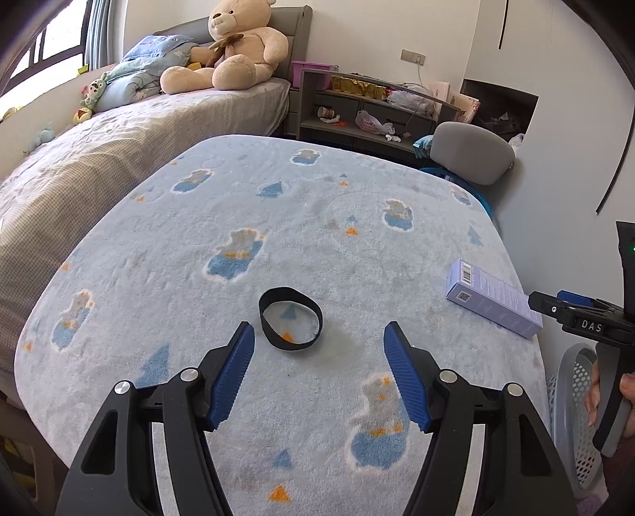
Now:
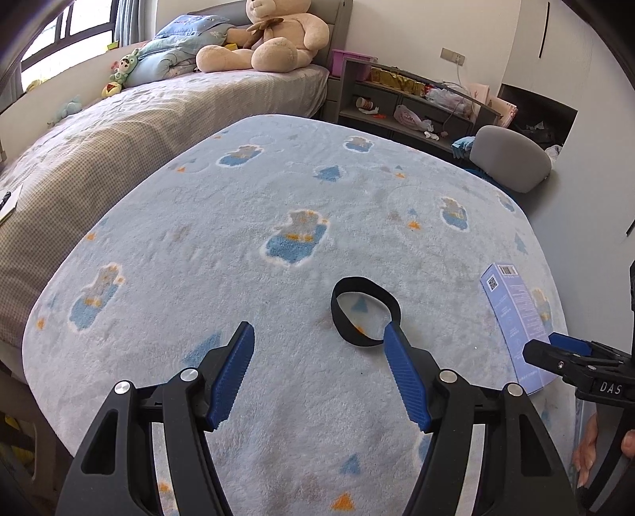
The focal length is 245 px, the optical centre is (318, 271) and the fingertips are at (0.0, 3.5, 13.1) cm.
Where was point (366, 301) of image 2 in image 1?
[295, 309]
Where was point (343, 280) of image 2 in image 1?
[268, 292]
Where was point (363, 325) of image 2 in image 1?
[290, 331]
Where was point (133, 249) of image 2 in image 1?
[100, 277]
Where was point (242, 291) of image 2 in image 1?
[186, 307]
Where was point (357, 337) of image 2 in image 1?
[282, 342]
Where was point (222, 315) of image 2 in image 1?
[170, 329]
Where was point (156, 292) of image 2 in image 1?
[119, 313]
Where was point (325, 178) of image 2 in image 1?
[267, 195]
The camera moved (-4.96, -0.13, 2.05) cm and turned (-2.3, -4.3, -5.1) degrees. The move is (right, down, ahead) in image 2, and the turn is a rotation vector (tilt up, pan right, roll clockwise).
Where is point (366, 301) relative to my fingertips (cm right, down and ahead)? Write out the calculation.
In image 1: (295, 309)
Lens distortion: small
Without the rotation = (295, 309) rotated by (2.3, 4.3, 5.1) degrees = (311, 297)
Parallax in x = 311 − 366 = -55 px
Pixels from centre = 311 − 318 = -7 px
Depth = (focal length × move right − pixels from centre × move ahead) ÷ parallax = (245 × (-4.96) − (-7) × 2.05) ÷ (-55) = (-1215.2 − (-14.35)) ÷ (-55) = -1200.85 ÷ (-55) = 21.8 cm
Right of the camera = (x − centre x) × depth ÷ focal length = (366 − 318) × 21.8 ÷ 245 = 4.3 cm
Down from the camera = (y − centre y) × depth ÷ focal length = (301 − 271) × 21.8 ÷ 245 = 2.7 cm
From the fingertips = (right, down, depth) − fingertips = (4.3, 2.7, 21.8) − (0.0, 3.5, 13.1) = (4.3, -0.8, 8.7) cm
Would the fingertips close on that exact spot? no
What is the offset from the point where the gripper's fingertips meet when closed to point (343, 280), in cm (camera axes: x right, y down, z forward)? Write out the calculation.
In image 1: (268, 292)
Lens distortion: small
Without the rotation = (268, 292) rotated by (2.3, 4.3, 5.1) degrees = (286, 278)
Parallax in x = 286 − 343 = -57 px
Pixels from centre = 286 − 318 = -32 px
Depth = (focal length × move right − pixels from centre × move ahead) ÷ parallax = (245 × (-4.96) − (-32) × 2.05) ÷ (-57) = (-1215.2 − (-65.6)) ÷ (-57) = -1149.6 ÷ (-57) = 20.2 cm
Right of the camera = (x − centre x) × depth ÷ focal length = (343 − 318) × 20.2 ÷ 245 = 2.1 cm
Down from the camera = (y − centre y) × depth ÷ focal length = (280 − 271) × 20.2 ÷ 245 = 0.7 cm
From the fingertips = (right, down, depth) − fingertips = (2.1, 0.7, 20.2) − (0.0, 3.5, 13.1) = (2.1, -2.8, 7.1) cm
Would the fingertips close on that exact spot? no
